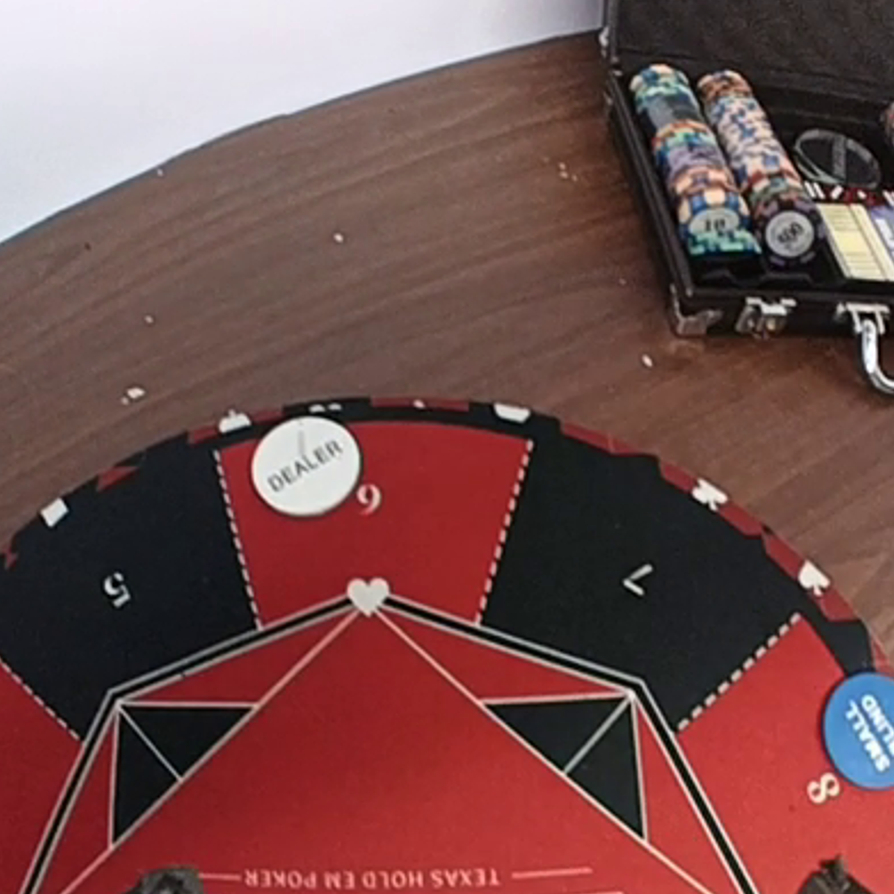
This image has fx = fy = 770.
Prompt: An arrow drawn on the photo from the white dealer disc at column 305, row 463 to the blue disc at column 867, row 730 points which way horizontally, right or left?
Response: right

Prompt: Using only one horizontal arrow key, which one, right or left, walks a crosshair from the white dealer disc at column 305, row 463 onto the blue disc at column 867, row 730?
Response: right

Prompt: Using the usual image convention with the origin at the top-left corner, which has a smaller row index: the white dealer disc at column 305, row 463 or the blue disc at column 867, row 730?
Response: the white dealer disc

